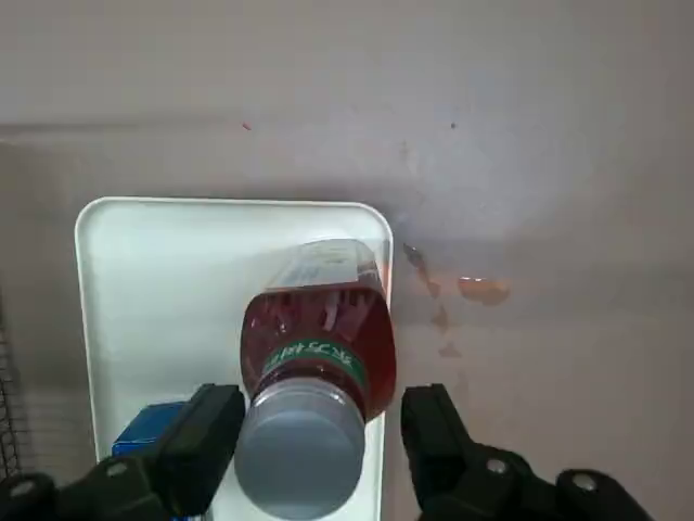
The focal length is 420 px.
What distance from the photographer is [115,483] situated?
3.60 inches

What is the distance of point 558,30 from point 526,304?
0.740 ft

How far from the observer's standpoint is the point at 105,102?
341 mm

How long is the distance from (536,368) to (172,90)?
0.40 meters

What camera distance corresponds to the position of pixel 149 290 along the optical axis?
368mm

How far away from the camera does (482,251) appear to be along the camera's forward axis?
364 millimetres

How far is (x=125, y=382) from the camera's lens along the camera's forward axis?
15.13 inches

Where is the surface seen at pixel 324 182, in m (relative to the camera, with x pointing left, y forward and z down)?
(0.022, 0.353, -0.069)

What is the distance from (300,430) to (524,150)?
0.31 m

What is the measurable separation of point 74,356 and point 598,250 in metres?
0.48

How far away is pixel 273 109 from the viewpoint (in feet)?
1.12

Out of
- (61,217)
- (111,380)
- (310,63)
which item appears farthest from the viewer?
(111,380)

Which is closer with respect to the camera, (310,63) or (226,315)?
(310,63)

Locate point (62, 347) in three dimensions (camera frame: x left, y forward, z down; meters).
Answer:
(0.263, 0.380, 0.076)

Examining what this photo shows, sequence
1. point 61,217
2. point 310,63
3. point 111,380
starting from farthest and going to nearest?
point 111,380
point 61,217
point 310,63

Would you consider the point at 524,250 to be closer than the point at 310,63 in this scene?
No

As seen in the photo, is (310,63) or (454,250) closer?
(310,63)

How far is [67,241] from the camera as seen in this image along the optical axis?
0.36 m

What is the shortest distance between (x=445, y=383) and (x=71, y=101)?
0.40 meters

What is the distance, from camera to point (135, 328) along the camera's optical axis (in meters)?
0.37

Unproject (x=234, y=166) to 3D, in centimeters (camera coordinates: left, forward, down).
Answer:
(9.7, 35.0, -8.2)

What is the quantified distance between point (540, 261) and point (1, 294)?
0.48 m

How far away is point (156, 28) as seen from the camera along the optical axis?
1.087ft
